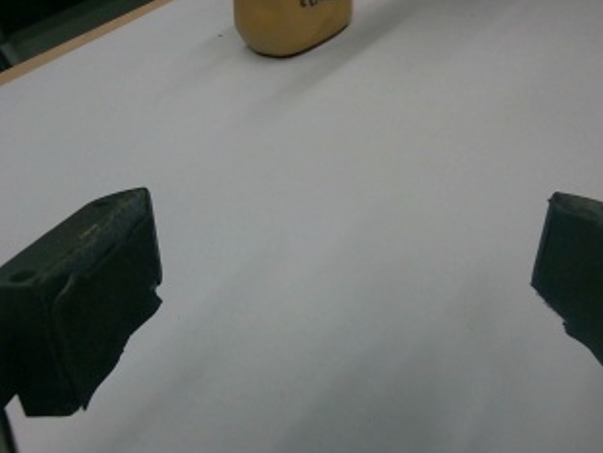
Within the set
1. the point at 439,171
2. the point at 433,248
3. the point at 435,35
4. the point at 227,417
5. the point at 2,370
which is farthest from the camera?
the point at 435,35

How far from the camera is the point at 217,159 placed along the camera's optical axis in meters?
0.22

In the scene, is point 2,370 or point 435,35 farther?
point 435,35

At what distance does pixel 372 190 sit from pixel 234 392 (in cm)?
10.0

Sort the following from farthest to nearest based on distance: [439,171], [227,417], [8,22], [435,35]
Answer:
1. [8,22]
2. [435,35]
3. [439,171]
4. [227,417]

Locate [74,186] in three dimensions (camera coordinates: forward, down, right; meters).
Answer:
(0.231, -0.022, -0.123)

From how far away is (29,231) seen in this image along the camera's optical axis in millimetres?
211

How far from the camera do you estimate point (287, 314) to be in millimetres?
150

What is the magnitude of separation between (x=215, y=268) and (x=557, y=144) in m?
0.16

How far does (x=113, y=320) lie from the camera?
3.10 inches

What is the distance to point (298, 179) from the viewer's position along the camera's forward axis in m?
0.20

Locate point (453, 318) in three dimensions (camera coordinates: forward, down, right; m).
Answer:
(0.136, 0.030, 0.050)

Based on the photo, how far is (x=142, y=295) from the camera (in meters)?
0.09

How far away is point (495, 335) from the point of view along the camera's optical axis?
0.13 meters

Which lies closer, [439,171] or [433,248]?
[433,248]

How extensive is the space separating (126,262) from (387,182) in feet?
0.42

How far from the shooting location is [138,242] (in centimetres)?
8.8

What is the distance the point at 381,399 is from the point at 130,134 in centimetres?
21.4

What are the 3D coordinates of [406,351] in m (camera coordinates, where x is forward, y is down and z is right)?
(0.132, 0.040, 0.034)

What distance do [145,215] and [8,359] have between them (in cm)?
3.7

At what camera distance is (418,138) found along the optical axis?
0.20 meters

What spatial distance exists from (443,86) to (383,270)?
0.427 feet

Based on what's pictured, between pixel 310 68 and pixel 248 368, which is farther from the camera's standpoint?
pixel 310 68
